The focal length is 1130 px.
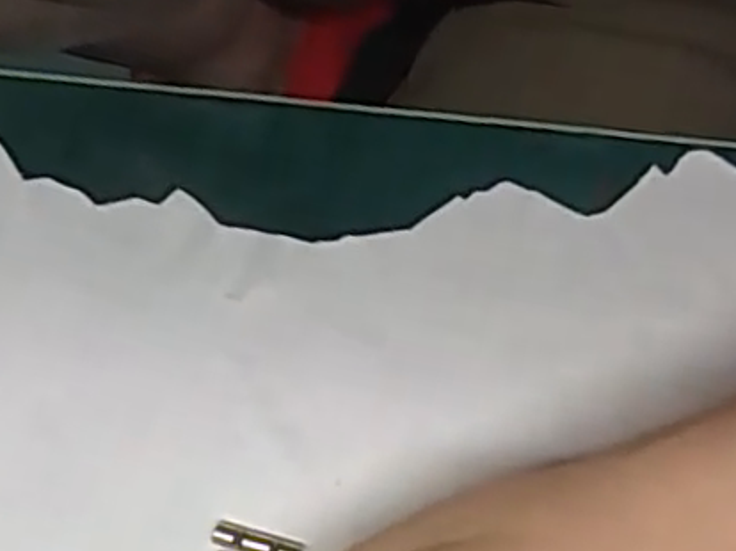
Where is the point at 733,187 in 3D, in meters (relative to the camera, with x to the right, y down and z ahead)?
(0.087, -0.021, 0.265)

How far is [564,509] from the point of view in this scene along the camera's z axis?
210mm

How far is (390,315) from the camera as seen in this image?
262mm

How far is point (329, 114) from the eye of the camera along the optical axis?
274mm

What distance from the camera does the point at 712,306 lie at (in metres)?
0.26

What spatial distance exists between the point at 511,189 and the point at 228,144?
69 millimetres

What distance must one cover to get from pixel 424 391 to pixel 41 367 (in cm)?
9.0

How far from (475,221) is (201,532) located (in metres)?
0.10

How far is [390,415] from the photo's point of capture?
256 mm

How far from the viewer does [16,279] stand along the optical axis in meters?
0.27

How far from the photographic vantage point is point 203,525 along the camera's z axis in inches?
10.17

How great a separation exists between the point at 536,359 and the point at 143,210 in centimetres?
10.0

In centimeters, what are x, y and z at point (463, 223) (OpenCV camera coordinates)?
(2.3, -1.3, 26.8)

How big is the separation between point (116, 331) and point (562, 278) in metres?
0.11

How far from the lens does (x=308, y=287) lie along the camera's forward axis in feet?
0.87

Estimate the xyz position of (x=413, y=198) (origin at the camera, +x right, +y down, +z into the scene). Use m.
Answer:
(0.011, -0.019, 0.270)

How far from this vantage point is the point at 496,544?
0.21 meters

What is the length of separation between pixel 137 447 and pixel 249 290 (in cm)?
4.4
